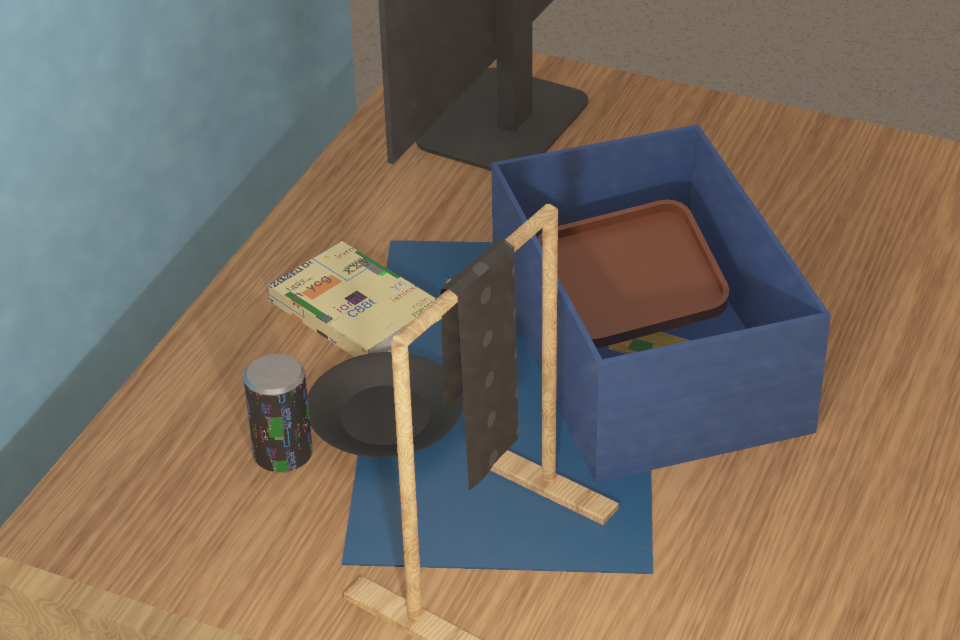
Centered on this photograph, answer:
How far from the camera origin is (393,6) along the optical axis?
2278 mm

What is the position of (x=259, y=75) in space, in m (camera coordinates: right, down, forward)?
(-0.303, -0.336, 2.697)

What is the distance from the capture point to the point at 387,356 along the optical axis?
2.265 metres

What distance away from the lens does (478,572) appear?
79.99 inches

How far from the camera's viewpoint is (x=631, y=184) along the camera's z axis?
237.5 centimetres

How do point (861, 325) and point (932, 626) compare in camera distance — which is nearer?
point (932, 626)

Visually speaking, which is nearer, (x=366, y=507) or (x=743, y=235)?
(x=366, y=507)

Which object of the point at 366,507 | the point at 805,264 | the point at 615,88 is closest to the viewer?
the point at 366,507

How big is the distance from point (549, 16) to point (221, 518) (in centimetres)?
265.8

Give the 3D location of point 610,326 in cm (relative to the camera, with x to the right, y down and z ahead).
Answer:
(14.8, 0.7, 222.3)

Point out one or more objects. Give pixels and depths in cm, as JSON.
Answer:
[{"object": "book", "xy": [349, 299], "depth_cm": 233.9}, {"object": "monitor", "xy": [447, 64], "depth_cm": 245.4}]

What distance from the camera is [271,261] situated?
244.5cm

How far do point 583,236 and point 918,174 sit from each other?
0.525 metres

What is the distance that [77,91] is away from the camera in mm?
2276

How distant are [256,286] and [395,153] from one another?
23.6 cm

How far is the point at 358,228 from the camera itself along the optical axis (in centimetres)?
249.5

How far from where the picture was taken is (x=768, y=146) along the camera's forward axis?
103.14 inches

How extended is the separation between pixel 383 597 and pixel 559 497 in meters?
0.231
